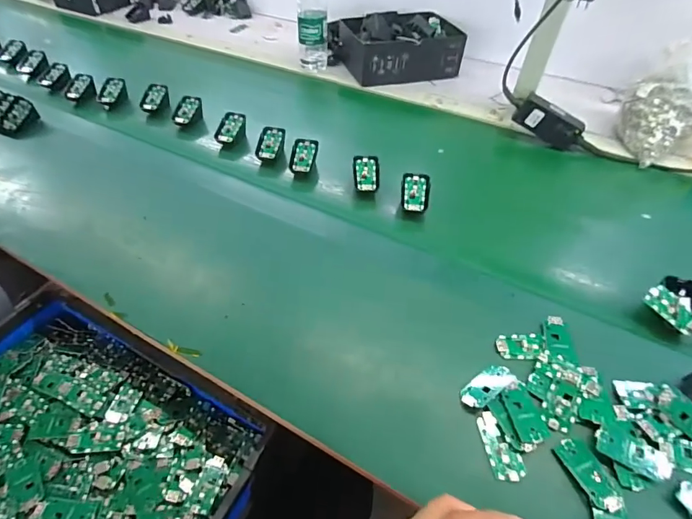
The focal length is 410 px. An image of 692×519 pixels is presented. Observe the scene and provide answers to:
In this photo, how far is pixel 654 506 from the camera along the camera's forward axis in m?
0.398

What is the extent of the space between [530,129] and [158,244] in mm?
683

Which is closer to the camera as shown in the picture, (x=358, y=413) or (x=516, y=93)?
(x=358, y=413)

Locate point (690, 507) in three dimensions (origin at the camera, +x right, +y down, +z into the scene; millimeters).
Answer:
(312, 227, 395)

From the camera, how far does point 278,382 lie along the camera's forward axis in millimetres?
468

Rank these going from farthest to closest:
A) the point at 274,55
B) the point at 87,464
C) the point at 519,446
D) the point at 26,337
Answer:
the point at 274,55, the point at 26,337, the point at 87,464, the point at 519,446

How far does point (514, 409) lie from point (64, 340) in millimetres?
632

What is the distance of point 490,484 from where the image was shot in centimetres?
40.7

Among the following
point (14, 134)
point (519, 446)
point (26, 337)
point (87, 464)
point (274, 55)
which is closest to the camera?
point (519, 446)

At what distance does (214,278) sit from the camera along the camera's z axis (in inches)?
21.69

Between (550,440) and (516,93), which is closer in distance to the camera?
(550,440)

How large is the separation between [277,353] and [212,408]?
139 mm

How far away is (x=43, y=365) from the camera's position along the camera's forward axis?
1.817 ft

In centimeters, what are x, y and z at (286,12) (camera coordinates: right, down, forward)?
(-18.3, -74.7, 122.1)

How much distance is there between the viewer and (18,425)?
1.621ft

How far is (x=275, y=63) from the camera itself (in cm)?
106.6

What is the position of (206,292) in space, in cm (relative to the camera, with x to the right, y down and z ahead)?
(-18.6, 4.4, 52.7)

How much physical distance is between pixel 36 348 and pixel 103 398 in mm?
164

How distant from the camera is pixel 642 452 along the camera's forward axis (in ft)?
1.384

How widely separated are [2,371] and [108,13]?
46.01 inches

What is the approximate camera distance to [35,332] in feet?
1.962

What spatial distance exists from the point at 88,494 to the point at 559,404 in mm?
542

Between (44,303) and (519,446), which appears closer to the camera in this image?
(519,446)
